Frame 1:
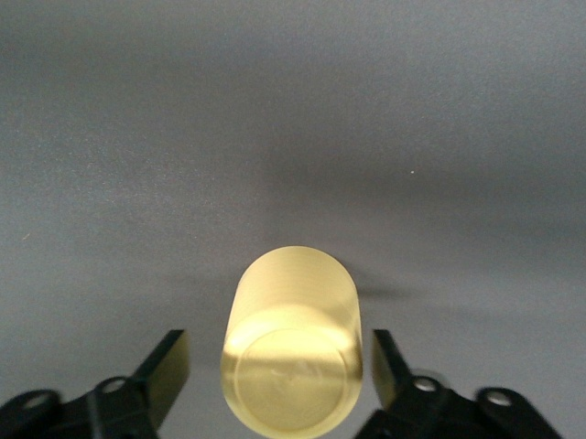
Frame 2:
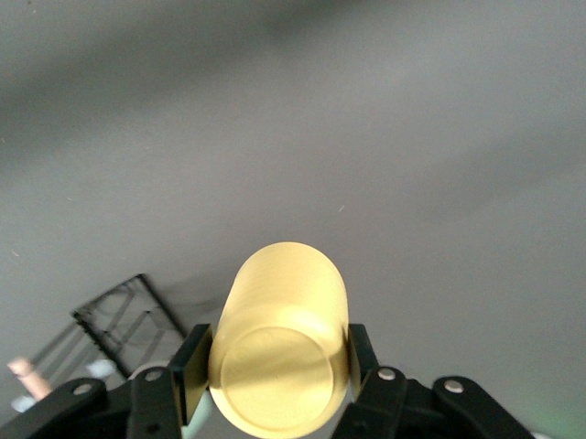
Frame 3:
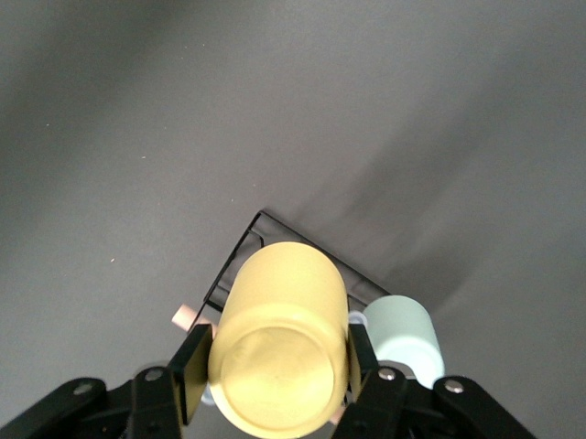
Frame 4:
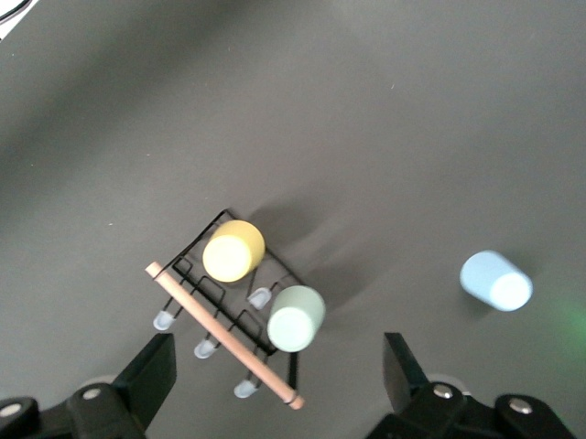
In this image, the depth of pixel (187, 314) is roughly 0.595 metres.
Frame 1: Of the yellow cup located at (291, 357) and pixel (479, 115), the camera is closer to the yellow cup located at (291, 357).
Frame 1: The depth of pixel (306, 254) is 0.200 metres.
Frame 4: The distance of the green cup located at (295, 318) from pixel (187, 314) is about 0.249 metres.
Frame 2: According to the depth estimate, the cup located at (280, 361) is 0.133 metres from the camera.
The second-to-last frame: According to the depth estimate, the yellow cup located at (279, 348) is 0.135 metres from the camera.
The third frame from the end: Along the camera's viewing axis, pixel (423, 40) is 0.437 metres out.
